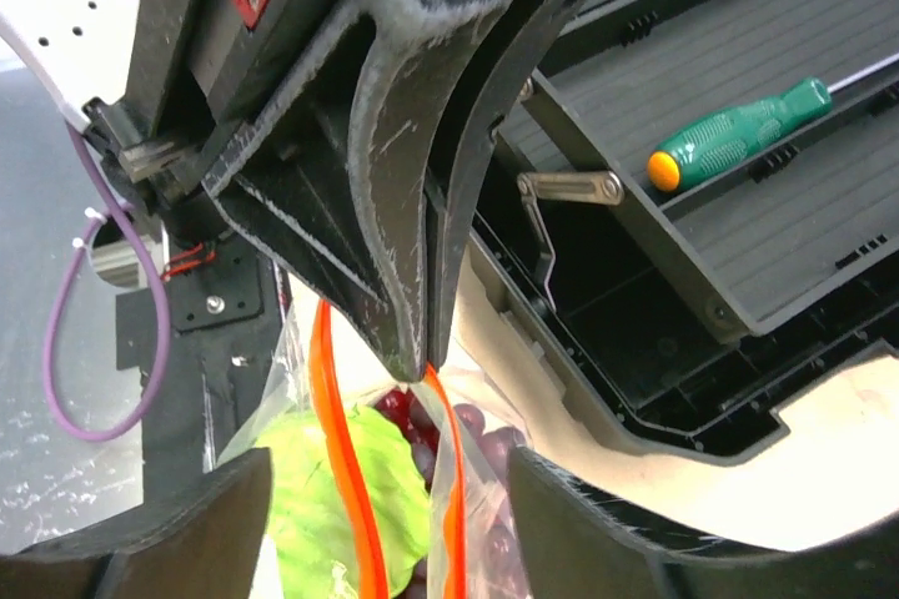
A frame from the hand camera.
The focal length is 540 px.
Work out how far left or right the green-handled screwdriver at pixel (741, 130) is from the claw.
14.3cm right
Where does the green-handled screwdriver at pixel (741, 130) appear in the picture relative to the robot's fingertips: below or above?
above
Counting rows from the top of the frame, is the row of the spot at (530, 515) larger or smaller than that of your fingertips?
larger
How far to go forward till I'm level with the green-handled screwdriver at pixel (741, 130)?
12.2cm
